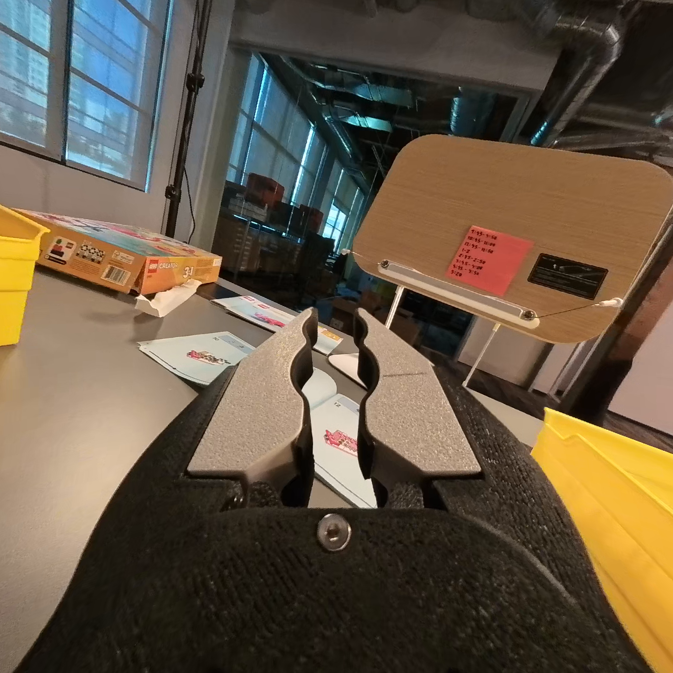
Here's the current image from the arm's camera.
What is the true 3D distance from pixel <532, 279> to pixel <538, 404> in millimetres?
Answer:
About 3631 millimeters.
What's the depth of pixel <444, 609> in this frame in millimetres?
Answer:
About 42 millimeters.
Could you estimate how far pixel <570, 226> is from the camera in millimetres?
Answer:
About 347 millimeters.
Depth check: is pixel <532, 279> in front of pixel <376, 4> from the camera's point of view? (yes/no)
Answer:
Yes.
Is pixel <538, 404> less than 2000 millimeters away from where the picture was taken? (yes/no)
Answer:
No.
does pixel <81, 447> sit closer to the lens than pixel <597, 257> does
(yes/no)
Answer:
Yes.
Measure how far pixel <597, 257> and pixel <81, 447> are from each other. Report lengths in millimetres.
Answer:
About 514 millimeters.
